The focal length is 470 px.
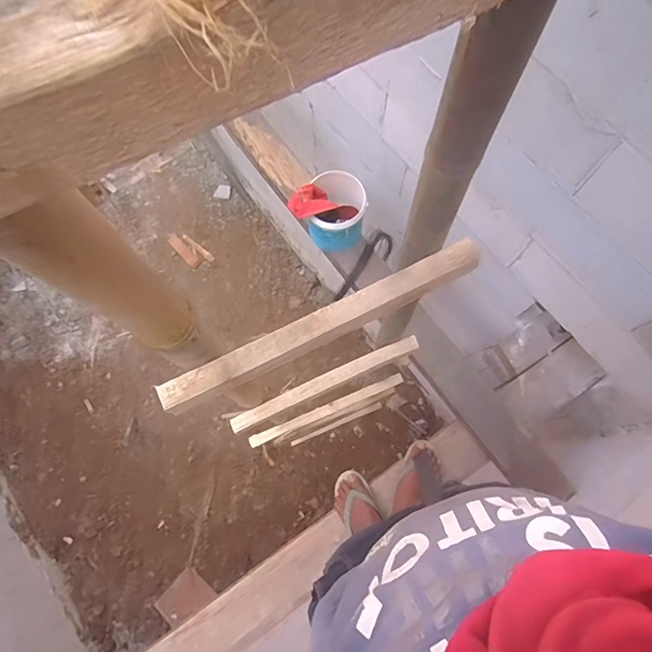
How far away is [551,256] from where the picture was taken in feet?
4.155

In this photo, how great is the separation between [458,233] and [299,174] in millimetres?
588

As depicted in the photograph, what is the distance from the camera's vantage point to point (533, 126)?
105.3 cm

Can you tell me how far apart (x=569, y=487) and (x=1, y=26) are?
1496 mm

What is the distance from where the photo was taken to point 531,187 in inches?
46.11

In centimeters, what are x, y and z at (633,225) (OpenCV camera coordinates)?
(64.5, -21.1, 98.9)

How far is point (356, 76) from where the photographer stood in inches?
58.70

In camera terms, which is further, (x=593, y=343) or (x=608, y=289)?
(x=593, y=343)

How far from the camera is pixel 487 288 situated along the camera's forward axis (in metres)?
1.701

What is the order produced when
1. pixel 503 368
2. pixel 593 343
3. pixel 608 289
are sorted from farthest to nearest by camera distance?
pixel 503 368 → pixel 593 343 → pixel 608 289

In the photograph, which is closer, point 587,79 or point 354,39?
point 354,39

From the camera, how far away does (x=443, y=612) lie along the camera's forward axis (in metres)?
0.293

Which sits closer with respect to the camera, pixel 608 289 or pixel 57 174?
pixel 57 174

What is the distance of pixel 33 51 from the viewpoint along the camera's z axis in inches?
5.98

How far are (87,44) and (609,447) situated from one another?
1723 mm

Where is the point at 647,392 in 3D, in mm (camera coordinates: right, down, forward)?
(857, 177, 1258)

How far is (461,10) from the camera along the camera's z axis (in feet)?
0.688

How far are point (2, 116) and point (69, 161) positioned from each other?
0.096 feet

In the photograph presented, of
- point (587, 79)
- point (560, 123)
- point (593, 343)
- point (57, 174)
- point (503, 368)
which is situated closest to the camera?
point (57, 174)

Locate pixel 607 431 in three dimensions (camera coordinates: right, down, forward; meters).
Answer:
(0.962, 0.359, 1.611)

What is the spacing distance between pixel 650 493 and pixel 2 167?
133.4cm

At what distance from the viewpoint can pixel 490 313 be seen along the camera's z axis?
1.753 meters

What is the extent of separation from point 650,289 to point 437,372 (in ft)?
1.944
